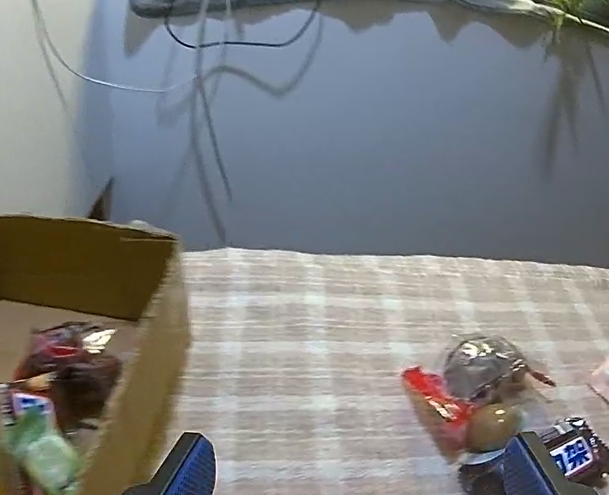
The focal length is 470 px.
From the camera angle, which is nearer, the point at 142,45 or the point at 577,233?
the point at 142,45

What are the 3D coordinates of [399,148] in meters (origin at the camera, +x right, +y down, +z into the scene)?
(0.143, -0.156, 0.712)

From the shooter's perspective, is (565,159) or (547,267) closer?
(547,267)

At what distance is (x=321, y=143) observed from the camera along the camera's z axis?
70.5 cm

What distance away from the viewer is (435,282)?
317 millimetres

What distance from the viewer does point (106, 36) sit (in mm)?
588

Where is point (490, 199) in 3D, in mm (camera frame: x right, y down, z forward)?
(314, -88, 765)

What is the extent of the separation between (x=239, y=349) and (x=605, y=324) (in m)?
0.256

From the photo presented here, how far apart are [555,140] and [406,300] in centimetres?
58.1

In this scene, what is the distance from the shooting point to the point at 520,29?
60.8cm

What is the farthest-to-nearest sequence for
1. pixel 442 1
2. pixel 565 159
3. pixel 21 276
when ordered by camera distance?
pixel 565 159 > pixel 442 1 > pixel 21 276

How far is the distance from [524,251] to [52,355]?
82.8 cm

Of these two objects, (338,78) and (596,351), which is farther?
(338,78)

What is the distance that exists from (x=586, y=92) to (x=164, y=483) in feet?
2.670

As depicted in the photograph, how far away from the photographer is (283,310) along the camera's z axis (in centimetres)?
28.4

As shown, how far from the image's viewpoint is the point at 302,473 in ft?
0.641

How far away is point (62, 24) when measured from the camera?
17.97 inches

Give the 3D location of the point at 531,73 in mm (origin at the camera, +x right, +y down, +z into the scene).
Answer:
(342, -284, 644)

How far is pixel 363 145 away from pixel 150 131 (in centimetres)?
32.5

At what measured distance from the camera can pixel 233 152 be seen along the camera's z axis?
708mm

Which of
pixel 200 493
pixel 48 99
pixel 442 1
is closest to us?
pixel 200 493

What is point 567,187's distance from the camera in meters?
0.754

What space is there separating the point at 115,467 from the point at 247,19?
598 mm
